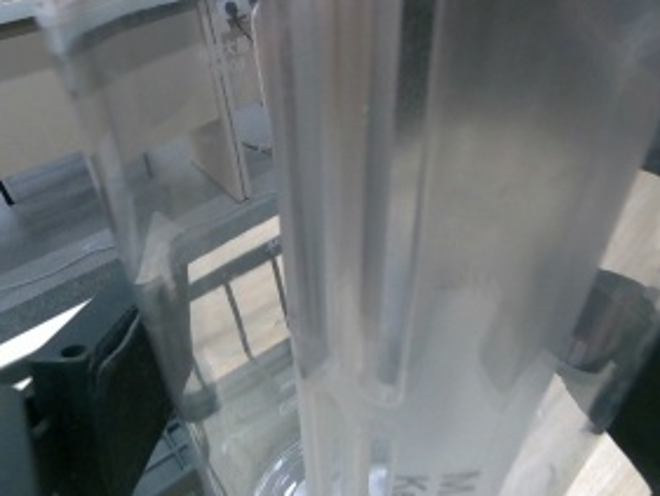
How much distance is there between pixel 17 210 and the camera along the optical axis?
6.232 feet

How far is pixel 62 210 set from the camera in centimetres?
186.4

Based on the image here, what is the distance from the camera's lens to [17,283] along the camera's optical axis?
1.535 m

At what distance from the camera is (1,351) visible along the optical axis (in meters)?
0.363

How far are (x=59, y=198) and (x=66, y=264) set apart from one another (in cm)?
47.4

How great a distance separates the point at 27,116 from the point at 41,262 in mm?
482

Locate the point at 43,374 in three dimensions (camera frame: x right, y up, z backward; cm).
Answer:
(-3.6, -1.6, -6.5)

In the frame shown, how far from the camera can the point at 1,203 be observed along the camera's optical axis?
1.957m

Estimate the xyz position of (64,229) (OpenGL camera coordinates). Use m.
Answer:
(-0.917, 0.064, -1.763)

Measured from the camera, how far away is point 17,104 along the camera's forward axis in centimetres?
133.1

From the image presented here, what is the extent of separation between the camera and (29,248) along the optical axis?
168.6 centimetres

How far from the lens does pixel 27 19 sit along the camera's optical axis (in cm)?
126.1

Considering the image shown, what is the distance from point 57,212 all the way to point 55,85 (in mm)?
633
